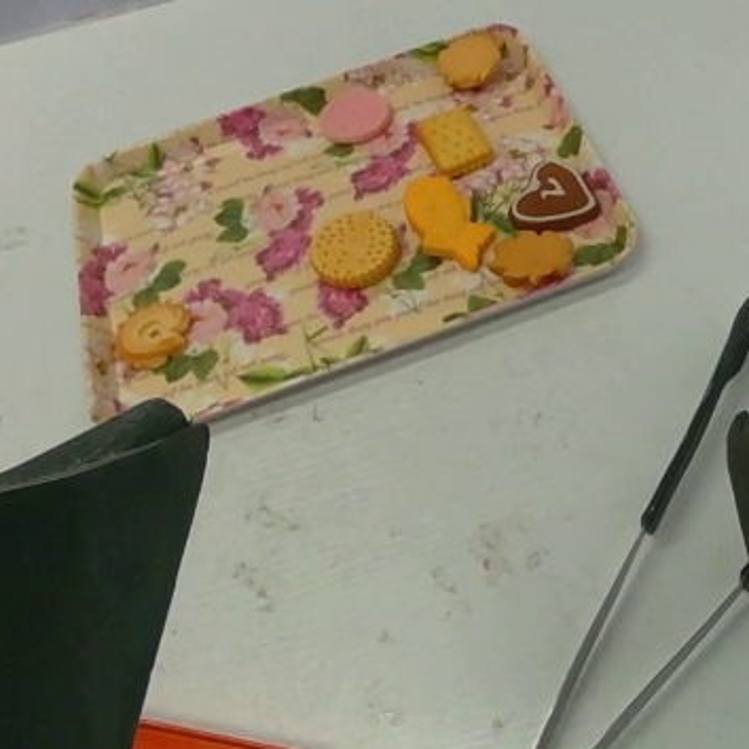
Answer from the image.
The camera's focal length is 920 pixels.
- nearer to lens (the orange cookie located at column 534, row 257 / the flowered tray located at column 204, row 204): the orange cookie
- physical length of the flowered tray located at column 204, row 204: 300 millimeters
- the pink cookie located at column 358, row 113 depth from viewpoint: 576 millimeters
